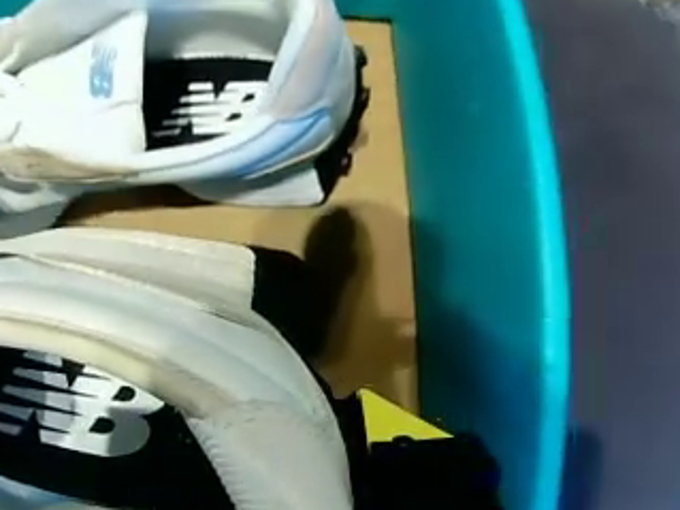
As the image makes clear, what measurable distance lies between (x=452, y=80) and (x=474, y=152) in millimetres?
36

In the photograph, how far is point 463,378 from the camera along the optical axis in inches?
7.41

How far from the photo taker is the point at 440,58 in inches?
7.34

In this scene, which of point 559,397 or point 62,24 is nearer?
point 559,397

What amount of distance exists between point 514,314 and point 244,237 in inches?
6.17

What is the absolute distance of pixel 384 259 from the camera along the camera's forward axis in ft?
0.84

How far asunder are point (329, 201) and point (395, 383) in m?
0.11

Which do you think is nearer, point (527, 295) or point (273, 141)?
point (527, 295)

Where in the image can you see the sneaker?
[47, 368]

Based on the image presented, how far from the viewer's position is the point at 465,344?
18.5 centimetres

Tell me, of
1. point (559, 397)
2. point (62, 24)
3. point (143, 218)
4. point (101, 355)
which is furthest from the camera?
point (143, 218)

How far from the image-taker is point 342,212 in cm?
25.3

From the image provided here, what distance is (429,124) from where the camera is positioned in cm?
21.3

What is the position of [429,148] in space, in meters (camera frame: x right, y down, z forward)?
(0.045, -0.053, 0.216)

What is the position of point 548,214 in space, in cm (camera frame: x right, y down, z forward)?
(6.2, -1.1, 12.3)

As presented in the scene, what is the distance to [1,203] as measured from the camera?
176mm

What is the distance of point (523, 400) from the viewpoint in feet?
0.44

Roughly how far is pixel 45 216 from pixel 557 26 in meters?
0.37
